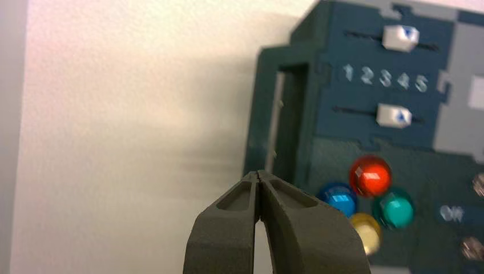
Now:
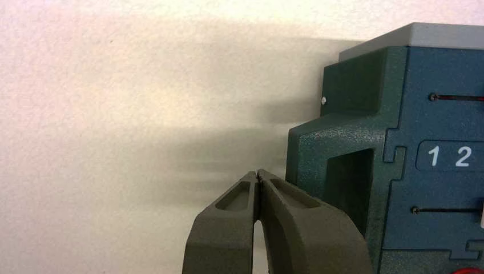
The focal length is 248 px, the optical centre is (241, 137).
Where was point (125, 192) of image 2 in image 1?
[170, 112]
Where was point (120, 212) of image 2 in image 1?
[164, 128]
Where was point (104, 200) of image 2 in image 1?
[154, 117]
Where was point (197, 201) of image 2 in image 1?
[224, 125]
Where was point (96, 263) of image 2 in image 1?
[139, 168]
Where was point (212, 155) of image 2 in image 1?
[239, 91]
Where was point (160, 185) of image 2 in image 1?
[198, 110]
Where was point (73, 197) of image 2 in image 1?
[132, 111]
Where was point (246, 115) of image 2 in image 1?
hidden
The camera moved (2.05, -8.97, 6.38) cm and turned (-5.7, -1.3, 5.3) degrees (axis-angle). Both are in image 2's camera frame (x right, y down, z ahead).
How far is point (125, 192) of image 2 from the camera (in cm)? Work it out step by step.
Match in image 1: (170, 112)
Lens distortion: small
Without the rotation = (170, 112) rotated by (5.7, 1.3, -5.3) degrees = (172, 94)
Parallax in y = 94 − 192 = -98 px
Pixels from centre = 94 − 137 = -43 px
Depth = (focal length × move down − pixels from centre × move ahead) ÷ parallax = (248 × (-8.97) − (-43) × 6.38) ÷ (-98) = (-2224.56 − (-274.34)) ÷ (-98) = -1950.22 ÷ (-98) = 19.9 cm
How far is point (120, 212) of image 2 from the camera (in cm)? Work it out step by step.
Match in image 1: (164, 128)
Lens distortion: small
Without the rotation = (164, 128) rotated by (5.7, 1.3, -5.3) degrees = (168, 110)
Parallax in y = 110 − 212 = -102 px
Pixels from centre = 110 − 137 = -27 px
Depth = (focal length × move down − pixels from centre × move ahead) ÷ parallax = (248 × (-8.97) − (-27) × 6.38) ÷ (-102) = (-2224.56 − (-172.26)) ÷ (-102) = -2052.3 ÷ (-102) = 20.1 cm
